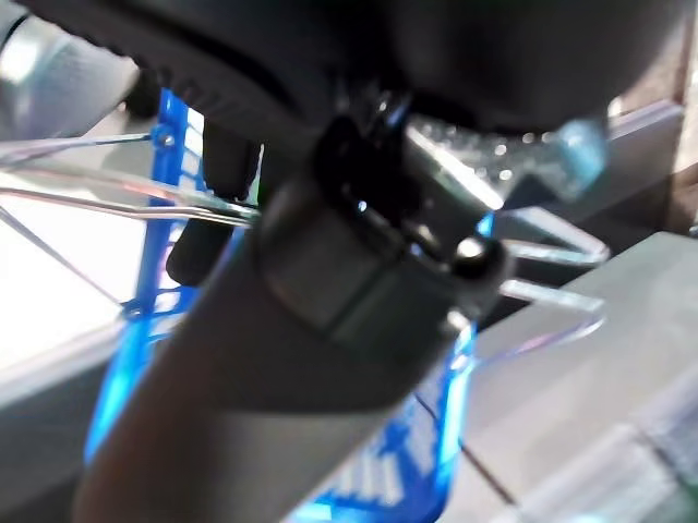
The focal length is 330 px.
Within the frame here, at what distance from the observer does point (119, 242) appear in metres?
0.450

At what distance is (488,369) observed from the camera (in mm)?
585

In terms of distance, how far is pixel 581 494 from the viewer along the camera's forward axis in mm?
178

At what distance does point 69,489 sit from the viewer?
43.9 cm

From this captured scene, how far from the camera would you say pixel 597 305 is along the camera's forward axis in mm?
634

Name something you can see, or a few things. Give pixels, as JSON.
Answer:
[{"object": "thin wire handle", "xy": [120, 208]}, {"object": "basket", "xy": [164, 219]}]
